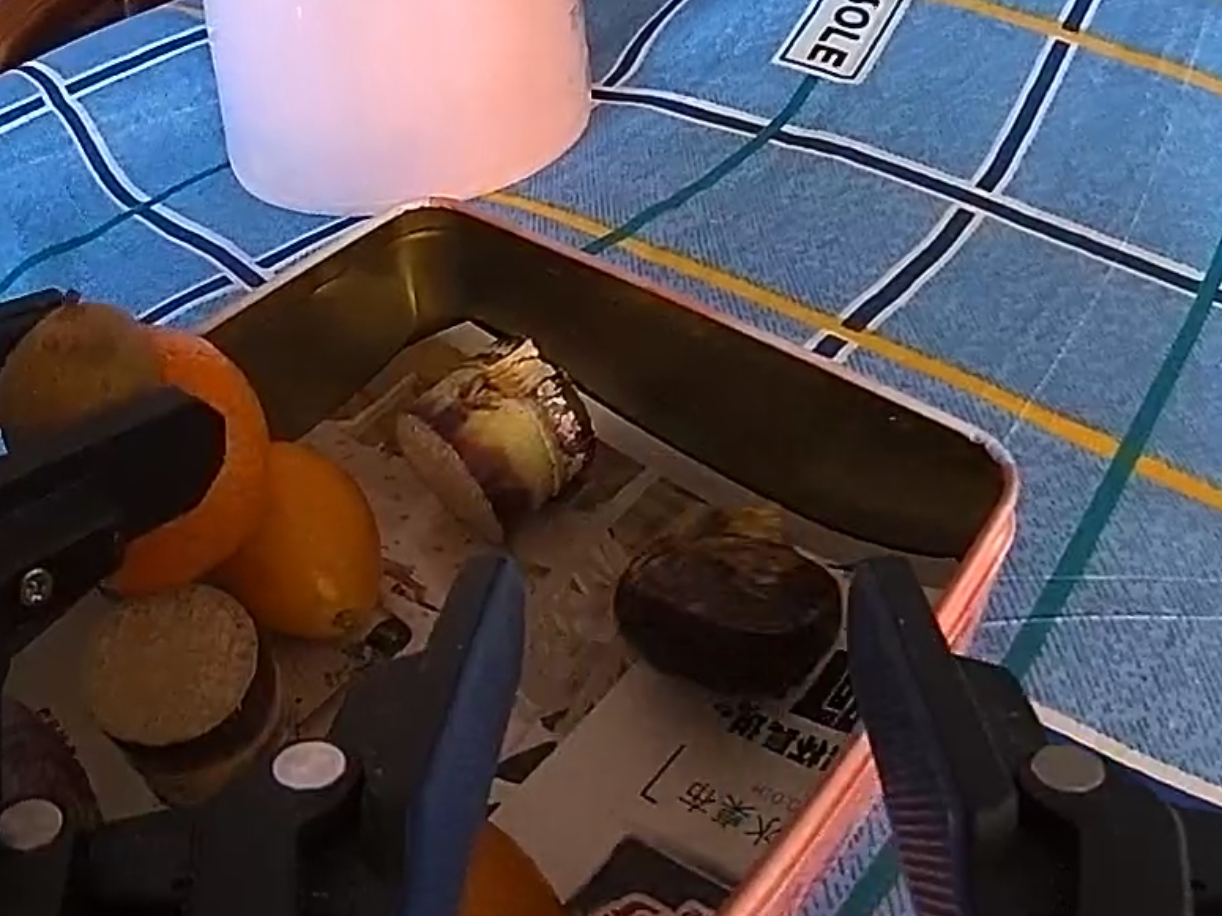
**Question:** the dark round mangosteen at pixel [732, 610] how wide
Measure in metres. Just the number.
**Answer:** 0.036

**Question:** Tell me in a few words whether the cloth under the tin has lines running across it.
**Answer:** Yes, it does.

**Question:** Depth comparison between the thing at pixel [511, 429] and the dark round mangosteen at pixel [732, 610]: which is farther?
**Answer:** thing at pixel [511, 429]

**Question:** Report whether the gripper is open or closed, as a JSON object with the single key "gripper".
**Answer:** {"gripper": "open"}

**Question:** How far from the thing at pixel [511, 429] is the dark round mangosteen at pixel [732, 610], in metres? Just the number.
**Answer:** 0.055

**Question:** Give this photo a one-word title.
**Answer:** Fruit

